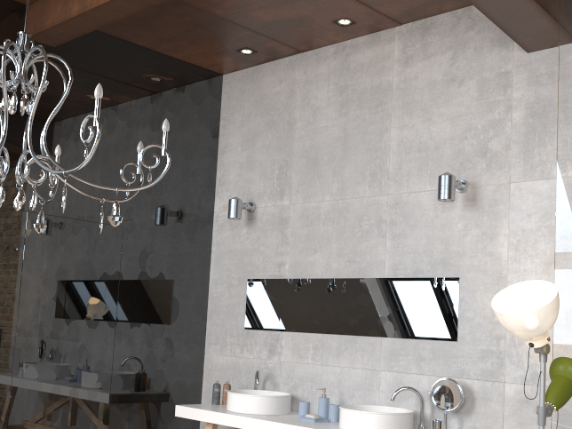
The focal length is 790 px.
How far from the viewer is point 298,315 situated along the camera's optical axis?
18.0 ft

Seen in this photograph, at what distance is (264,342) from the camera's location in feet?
18.7

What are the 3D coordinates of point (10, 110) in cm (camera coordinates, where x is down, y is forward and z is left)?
(-51, 391, 136)

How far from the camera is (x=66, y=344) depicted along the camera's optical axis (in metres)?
5.30

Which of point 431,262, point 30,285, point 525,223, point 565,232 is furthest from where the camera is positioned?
point 30,285

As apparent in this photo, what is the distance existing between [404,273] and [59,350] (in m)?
2.36

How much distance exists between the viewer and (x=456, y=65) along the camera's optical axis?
4.89 metres

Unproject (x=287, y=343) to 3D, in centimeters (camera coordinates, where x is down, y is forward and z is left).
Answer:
(91, 554, -1)

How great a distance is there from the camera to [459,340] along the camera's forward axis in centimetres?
458

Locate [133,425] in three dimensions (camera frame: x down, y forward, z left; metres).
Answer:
(1.52, 5.64, 1.10)

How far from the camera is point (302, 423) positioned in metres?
4.76

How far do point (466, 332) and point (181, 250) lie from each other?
2.42 metres

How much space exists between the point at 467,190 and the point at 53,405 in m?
3.03

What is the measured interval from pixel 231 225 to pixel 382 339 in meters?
1.72

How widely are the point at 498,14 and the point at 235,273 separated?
281 centimetres

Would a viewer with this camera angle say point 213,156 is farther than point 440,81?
Yes

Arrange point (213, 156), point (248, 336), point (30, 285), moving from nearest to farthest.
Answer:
1. point (30, 285)
2. point (248, 336)
3. point (213, 156)

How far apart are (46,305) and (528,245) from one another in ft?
10.1

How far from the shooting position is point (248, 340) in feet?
19.1

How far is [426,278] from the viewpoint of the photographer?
4.80 m

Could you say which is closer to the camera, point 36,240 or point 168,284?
point 36,240

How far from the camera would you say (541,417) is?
10.3ft

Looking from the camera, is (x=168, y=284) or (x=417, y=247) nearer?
(x=417, y=247)
